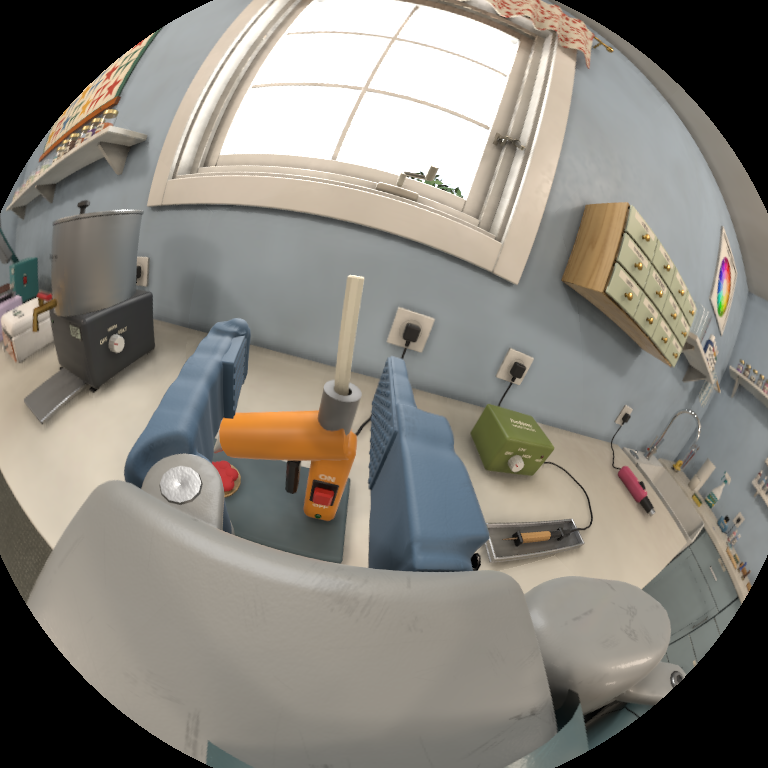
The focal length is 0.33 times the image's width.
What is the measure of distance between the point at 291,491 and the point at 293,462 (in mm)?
43

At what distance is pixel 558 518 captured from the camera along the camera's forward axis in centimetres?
34.4

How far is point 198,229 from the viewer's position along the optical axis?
15.94 inches

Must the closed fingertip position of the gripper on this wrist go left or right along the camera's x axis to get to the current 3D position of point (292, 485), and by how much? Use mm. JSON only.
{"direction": "left", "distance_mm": 86}

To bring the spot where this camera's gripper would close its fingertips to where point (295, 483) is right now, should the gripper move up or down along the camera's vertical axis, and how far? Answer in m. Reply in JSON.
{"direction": "down", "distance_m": 0.099}

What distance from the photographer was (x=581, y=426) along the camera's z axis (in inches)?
27.75

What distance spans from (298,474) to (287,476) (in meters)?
0.011

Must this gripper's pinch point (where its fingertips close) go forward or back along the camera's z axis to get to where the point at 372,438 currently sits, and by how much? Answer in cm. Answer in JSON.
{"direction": "back", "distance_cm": 3.1}

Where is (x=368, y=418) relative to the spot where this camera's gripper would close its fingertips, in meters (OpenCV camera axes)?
(-0.024, 0.064, 0.302)

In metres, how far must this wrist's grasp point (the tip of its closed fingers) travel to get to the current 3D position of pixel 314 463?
0.101

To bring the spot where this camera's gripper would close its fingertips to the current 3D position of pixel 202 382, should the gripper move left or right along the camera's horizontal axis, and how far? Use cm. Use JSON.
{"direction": "left", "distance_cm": 5.5}

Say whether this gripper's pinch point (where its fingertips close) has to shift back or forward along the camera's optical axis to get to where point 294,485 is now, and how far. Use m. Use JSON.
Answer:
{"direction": "forward", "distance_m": 0.079}

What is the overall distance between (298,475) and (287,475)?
1.1 cm

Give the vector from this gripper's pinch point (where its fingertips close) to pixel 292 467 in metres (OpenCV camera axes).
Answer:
(-0.079, 0.077, 0.065)

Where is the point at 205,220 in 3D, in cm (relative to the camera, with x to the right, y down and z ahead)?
(-41.4, -37.9, 39.7)

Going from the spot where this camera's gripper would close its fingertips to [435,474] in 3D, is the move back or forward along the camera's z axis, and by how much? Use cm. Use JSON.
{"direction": "back", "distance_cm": 8.3}

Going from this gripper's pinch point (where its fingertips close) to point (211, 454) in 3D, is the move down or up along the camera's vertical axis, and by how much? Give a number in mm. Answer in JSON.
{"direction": "down", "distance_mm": 27}

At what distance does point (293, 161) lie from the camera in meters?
0.405

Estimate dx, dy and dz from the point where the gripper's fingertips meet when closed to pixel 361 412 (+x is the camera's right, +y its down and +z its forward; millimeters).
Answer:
(-38, 55, 319)

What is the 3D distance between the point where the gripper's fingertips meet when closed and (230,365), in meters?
0.082
